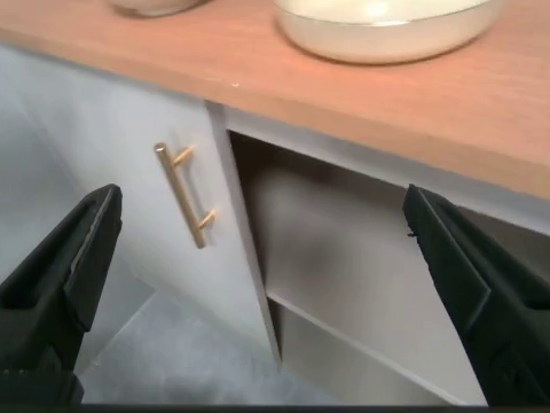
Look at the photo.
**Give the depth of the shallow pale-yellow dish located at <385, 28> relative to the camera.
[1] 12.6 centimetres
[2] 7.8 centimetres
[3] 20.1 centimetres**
[3] 20.1 centimetres

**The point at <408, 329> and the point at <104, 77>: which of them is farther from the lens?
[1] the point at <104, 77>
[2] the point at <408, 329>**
[2] the point at <408, 329>

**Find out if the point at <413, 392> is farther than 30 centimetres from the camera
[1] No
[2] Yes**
[2] Yes

